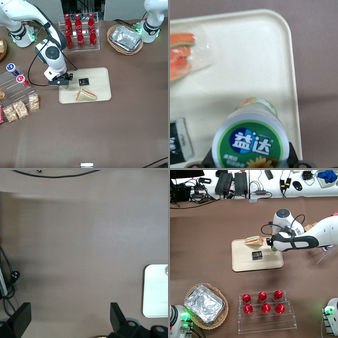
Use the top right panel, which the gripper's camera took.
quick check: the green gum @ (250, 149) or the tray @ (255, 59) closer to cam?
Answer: green gum
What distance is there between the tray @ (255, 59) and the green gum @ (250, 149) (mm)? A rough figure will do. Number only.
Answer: 139
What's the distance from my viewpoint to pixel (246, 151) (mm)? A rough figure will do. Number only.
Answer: 124
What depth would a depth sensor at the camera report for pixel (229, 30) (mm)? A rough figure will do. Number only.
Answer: 237
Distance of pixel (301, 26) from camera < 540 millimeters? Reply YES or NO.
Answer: YES
